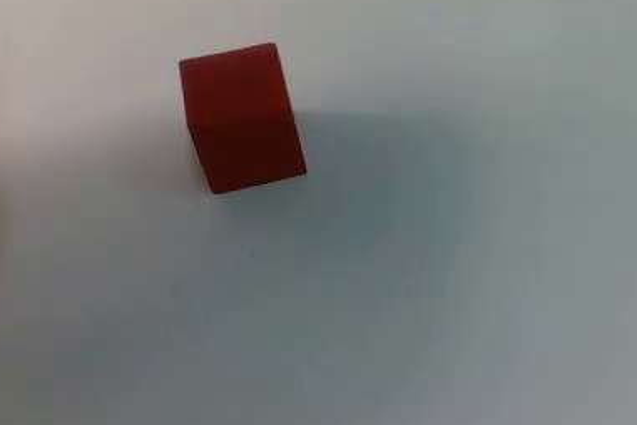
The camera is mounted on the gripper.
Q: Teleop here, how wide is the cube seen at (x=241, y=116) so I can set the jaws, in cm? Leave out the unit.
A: 4.8
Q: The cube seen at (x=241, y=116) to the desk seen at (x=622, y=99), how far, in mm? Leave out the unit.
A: 200
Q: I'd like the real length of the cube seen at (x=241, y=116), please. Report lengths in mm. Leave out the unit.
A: 67
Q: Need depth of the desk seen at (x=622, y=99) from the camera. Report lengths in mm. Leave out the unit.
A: 542
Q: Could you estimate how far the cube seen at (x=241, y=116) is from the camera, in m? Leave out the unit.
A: 0.480
